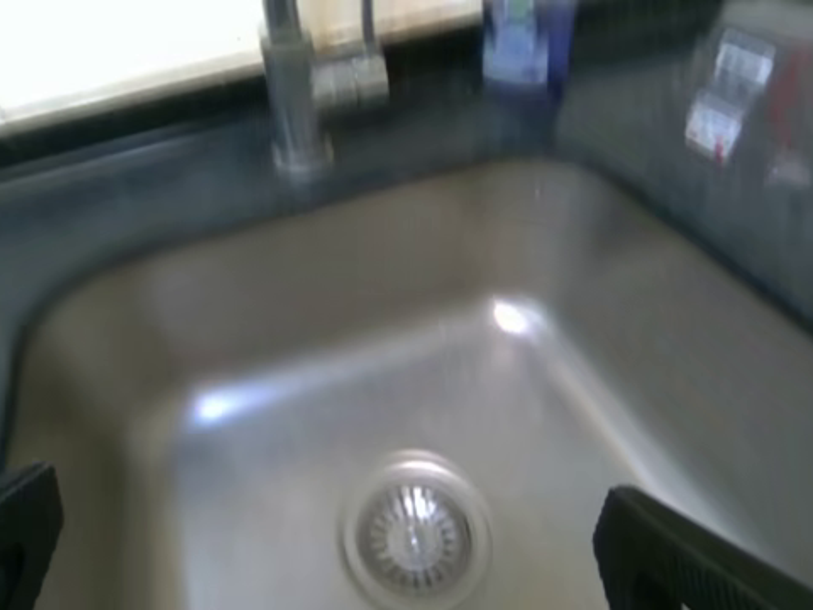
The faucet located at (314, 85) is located 38cm from the end effector's fingertips.
